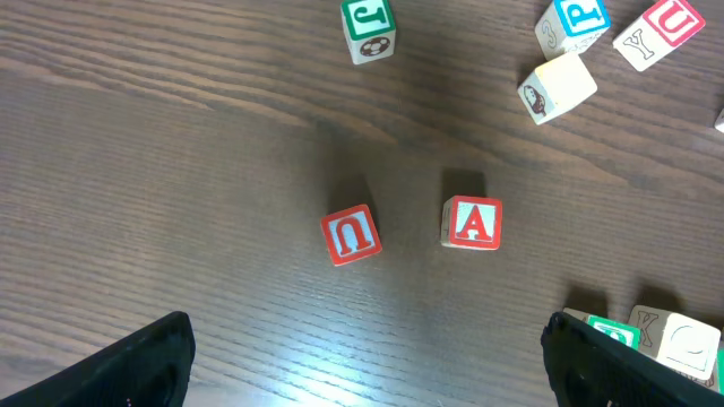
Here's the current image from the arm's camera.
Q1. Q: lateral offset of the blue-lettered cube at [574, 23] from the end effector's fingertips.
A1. Right: 0.134 m

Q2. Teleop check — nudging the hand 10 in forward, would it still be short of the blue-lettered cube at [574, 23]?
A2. Nope

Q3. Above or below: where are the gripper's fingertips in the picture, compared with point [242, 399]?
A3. Above

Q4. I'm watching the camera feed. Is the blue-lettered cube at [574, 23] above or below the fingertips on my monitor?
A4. Above

